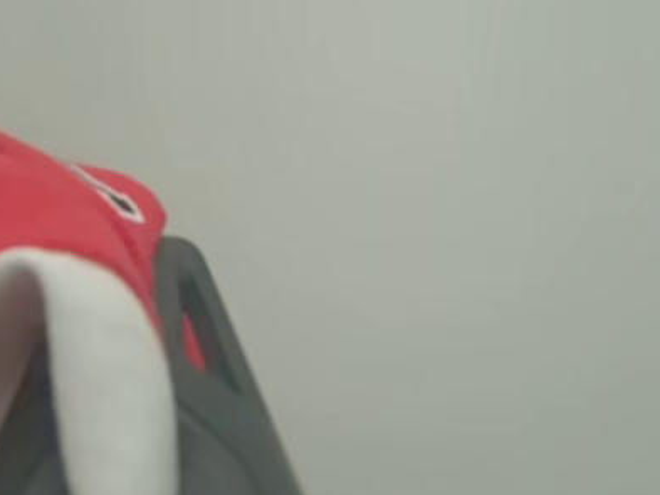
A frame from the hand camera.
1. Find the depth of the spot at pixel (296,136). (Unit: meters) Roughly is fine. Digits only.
0.58
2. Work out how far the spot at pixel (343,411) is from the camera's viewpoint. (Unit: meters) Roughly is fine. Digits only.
0.65
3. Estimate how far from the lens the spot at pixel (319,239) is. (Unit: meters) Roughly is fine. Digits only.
0.60
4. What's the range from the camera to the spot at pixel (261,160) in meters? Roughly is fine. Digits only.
0.59
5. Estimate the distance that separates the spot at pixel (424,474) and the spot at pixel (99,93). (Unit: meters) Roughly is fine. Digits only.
0.36
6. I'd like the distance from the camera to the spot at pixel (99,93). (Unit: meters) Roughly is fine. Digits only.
0.60
